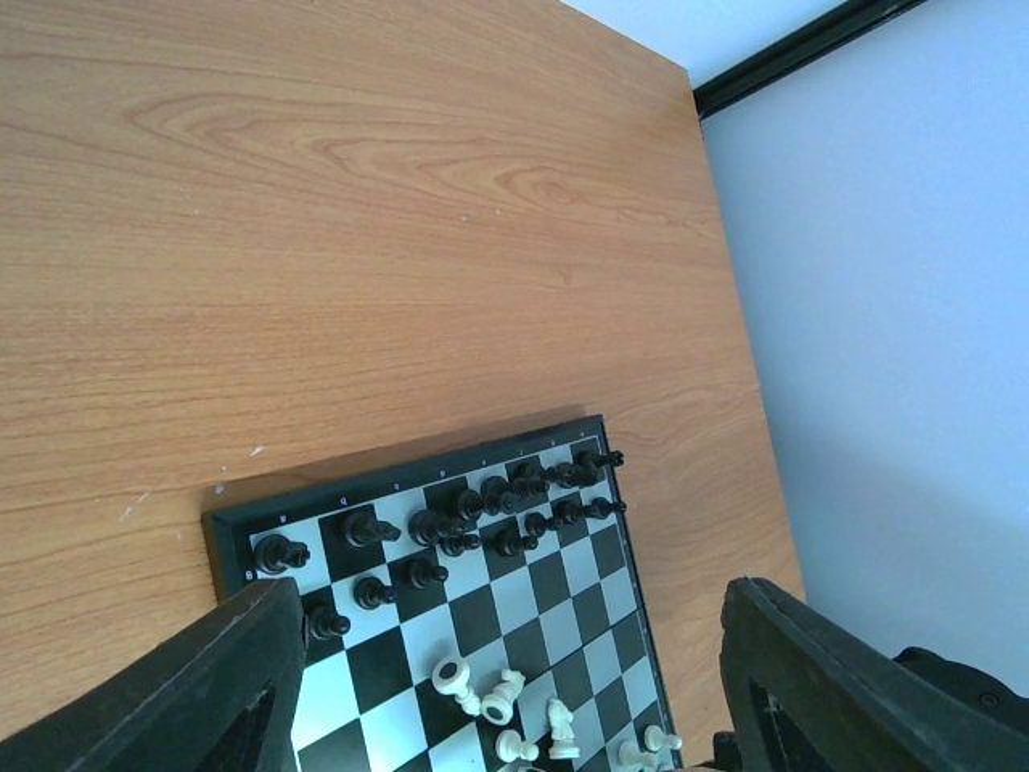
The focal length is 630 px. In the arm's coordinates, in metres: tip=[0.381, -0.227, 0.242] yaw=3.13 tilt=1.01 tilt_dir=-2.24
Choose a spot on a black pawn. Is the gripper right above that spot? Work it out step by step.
Black pawn: at (277, 554)
Going straight down, the gripper lands at: (121, 596)
Offset right in the picture ≈ 0.052 m
Offset up in the picture ≈ 0.018 m
Picture right, in the arm's axes = (cos(yaw), sin(yaw)) = (cos(3.13), sin(3.13)) = (-1.000, 0.012)
Picture up, in the arm's axes = (-sin(yaw), cos(yaw)) = (-0.012, -1.000)
Move = offset right × picture right + offset up × picture up = 0.052 × (-1.000, 0.012) + 0.018 × (-0.012, -1.000) = (-0.052, -0.017) m
Goal = tip + move = (0.381, -0.227) + (-0.052, -0.017) = (0.329, -0.244) m
Distance to move = √((-0.052)² + (-0.017)²) = 0.055 m
Lined up (within 0.02 m)? 0.055 ≥ 0.02, so no
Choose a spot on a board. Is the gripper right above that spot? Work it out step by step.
Board: at (555, 611)
Going straight down, the gripper lands at: (121, 596)
Offset right in the picture ≈ 0.238 m
Offset up in the picture ≈ -0.011 m
Picture right, in the arm's axes = (cos(yaw), sin(yaw)) = (cos(3.13), sin(3.13)) = (-1.000, 0.012)
Picture up, in the arm's axes = (-sin(yaw), cos(yaw)) = (-0.012, -1.000)
Move = offset right × picture right + offset up × picture up = 0.238 × (-1.000, 0.012) + (-0.011) × (-0.012, -1.000) = (-0.238, 0.014) m
Goal = tip + move = (0.381, -0.227) + (-0.238, 0.014) = (0.143, -0.213) m
Distance to move = √((-0.238)² + 0.014²) = 0.238 m
Lined up (within 0.02 m)? 0.238 ≥ 0.02, so no
